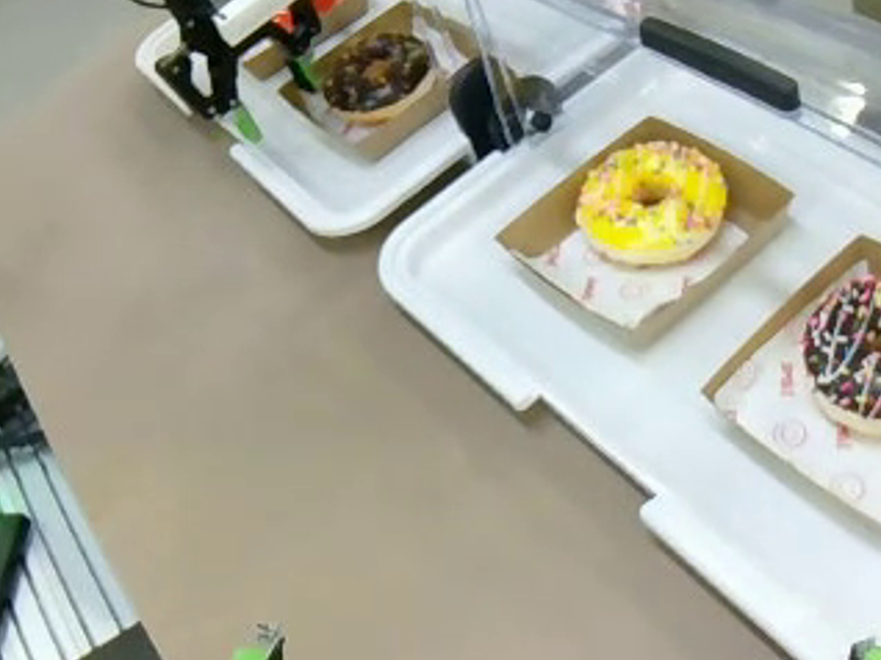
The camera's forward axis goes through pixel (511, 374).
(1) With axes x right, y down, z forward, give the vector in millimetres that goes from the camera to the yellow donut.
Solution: [91, -111, 625]
